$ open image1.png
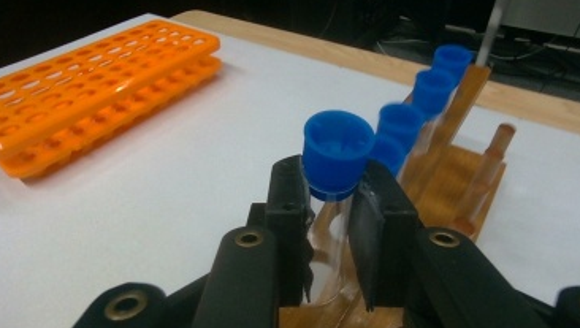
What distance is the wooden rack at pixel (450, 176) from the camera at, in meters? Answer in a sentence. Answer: The wooden rack at pixel (450, 176) appears at a camera distance of 0.253 m.
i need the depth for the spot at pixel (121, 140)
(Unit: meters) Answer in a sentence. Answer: The camera sees the spot at pixel (121, 140) at a depth of 0.336 m.
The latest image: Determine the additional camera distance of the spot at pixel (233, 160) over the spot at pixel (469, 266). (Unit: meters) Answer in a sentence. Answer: The additional distance from the camera to the spot at pixel (233, 160), beyond the spot at pixel (469, 266), is 0.244 m.
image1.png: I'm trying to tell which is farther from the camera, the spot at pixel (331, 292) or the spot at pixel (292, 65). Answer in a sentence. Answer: Of the spot at pixel (331, 292) and the spot at pixel (292, 65), the more distant from the viewpoint is the spot at pixel (292, 65).
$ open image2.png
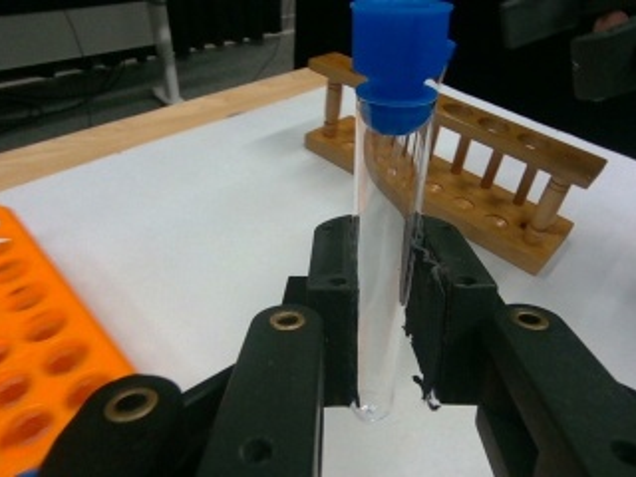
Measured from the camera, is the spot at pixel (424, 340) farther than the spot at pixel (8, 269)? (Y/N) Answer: N
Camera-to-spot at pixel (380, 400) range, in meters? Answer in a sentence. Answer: Looking through the camera, the spot at pixel (380, 400) is about 0.107 m away.
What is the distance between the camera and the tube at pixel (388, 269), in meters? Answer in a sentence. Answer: From the lens, the tube at pixel (388, 269) is about 0.084 m away.
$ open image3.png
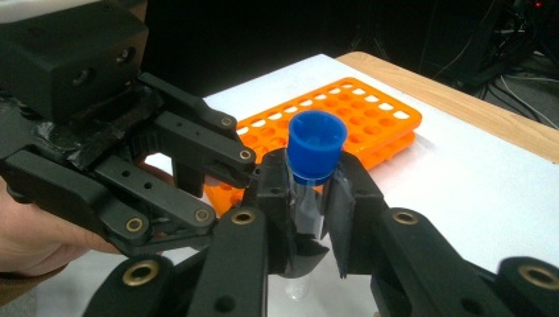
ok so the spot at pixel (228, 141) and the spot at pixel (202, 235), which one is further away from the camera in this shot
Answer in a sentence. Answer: Measured from the camera, the farther of the spot at pixel (228, 141) and the spot at pixel (202, 235) is the spot at pixel (228, 141).
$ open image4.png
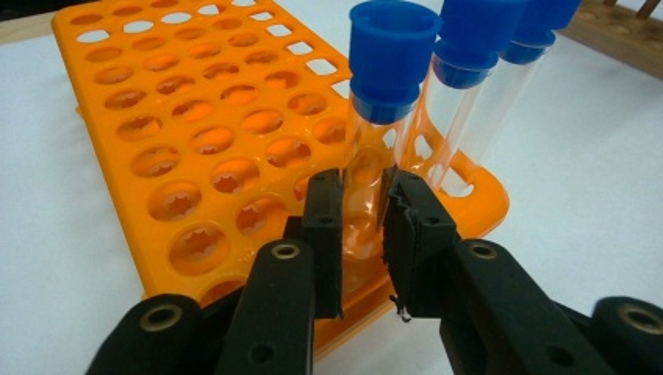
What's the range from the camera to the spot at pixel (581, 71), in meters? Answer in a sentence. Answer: Judging by eye, the spot at pixel (581, 71) is 0.272 m from the camera.
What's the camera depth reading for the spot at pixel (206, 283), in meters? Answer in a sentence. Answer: Relative to the camera, the spot at pixel (206, 283) sits at a depth of 0.096 m.
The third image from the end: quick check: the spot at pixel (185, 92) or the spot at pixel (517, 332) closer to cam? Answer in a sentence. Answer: Between the spot at pixel (185, 92) and the spot at pixel (517, 332), the lens is nearest to the spot at pixel (517, 332).
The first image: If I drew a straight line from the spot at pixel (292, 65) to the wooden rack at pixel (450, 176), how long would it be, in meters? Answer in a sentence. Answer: Measured in 3D, the distance from the spot at pixel (292, 65) to the wooden rack at pixel (450, 176) is 0.251 m.
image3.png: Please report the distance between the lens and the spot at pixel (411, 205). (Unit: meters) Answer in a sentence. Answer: The distance between the lens and the spot at pixel (411, 205) is 0.285 m.
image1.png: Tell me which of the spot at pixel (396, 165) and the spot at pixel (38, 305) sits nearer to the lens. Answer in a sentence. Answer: Of the spot at pixel (396, 165) and the spot at pixel (38, 305), the lower depth value goes to the spot at pixel (396, 165).
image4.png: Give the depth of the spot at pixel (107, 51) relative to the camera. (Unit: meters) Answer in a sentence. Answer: The spot at pixel (107, 51) appears at a camera distance of 0.180 m.
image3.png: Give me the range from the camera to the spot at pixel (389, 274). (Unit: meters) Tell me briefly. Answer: The spot at pixel (389, 274) sits 0.068 m from the camera.
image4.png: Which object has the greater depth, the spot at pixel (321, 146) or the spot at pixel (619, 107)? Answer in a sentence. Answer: Measured from the camera, the farther of the spot at pixel (321, 146) and the spot at pixel (619, 107) is the spot at pixel (619, 107).
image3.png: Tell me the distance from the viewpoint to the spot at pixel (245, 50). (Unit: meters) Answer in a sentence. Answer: The spot at pixel (245, 50) appears at a camera distance of 1.172 m.
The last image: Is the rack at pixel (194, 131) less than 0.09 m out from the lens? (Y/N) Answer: N
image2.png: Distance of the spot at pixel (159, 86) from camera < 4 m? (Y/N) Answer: Y
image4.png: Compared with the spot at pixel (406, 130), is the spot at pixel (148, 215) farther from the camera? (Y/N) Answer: Y
